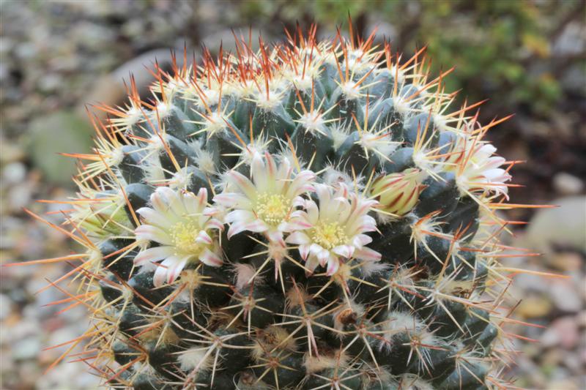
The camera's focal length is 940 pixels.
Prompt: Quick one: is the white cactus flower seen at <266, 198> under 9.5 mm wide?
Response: No.

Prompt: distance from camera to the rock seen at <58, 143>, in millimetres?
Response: I'd estimate 688 mm.

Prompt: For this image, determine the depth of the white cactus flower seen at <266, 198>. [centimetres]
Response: It's about 22 cm away.

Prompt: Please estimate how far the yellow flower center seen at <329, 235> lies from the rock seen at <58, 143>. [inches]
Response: Roughly 20 in.

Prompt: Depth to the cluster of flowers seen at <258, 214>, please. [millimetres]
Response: 220 mm, roughly.

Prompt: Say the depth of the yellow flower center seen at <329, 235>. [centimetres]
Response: Maybe 22 cm.

